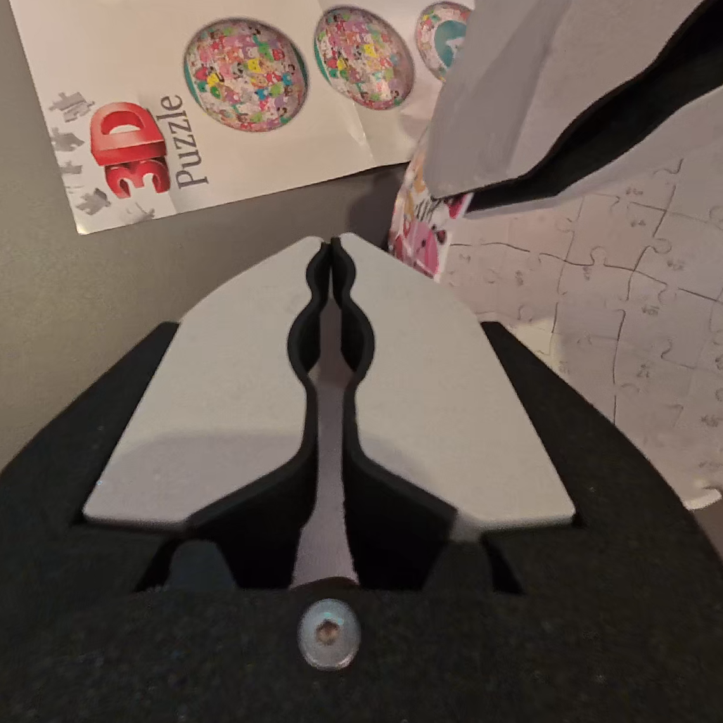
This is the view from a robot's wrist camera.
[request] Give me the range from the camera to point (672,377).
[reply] 17.5 centimeters
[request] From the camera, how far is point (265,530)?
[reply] 7.4 centimeters
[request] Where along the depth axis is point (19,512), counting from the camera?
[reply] 6.6 centimeters
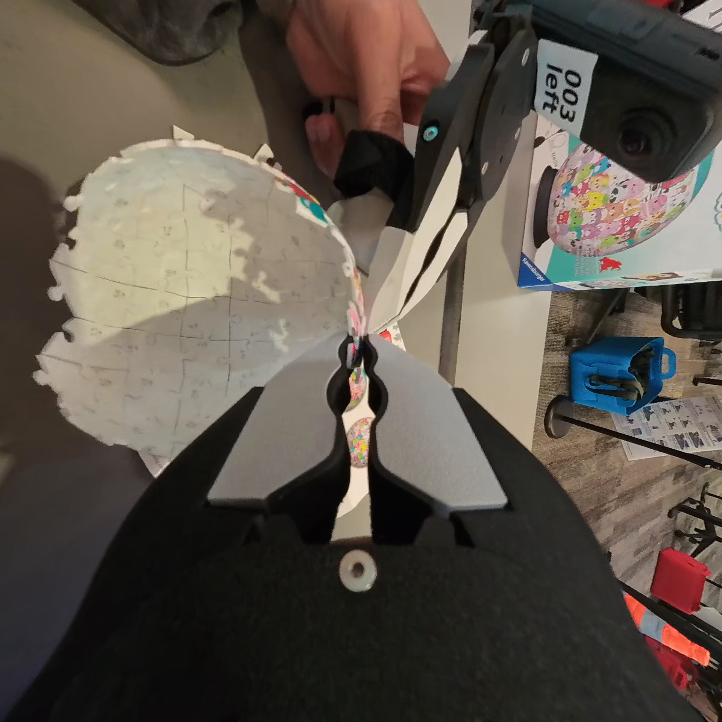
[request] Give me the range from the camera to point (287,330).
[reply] 19.4 centimeters
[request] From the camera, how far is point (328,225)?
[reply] 11.6 centimeters
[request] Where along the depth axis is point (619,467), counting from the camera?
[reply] 218.7 centimeters
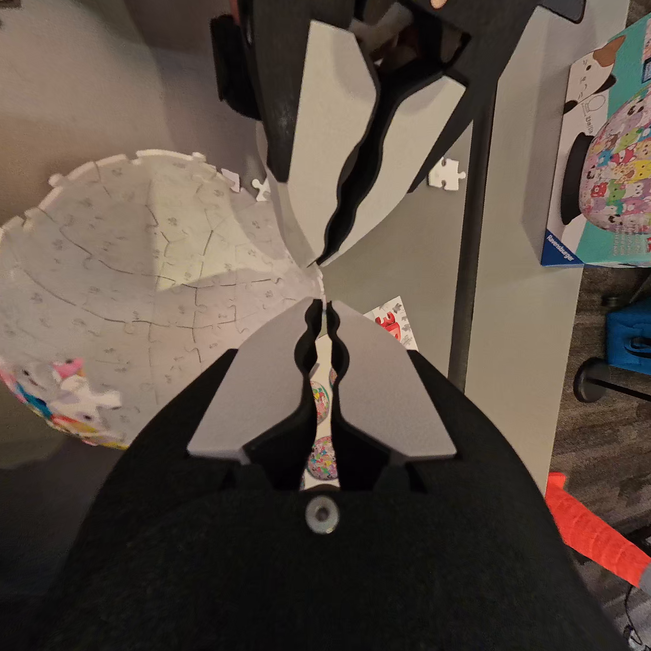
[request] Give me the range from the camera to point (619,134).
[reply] 23.2 centimeters
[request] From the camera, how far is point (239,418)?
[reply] 7.0 centimeters
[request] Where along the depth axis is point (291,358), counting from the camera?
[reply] 8.9 centimeters
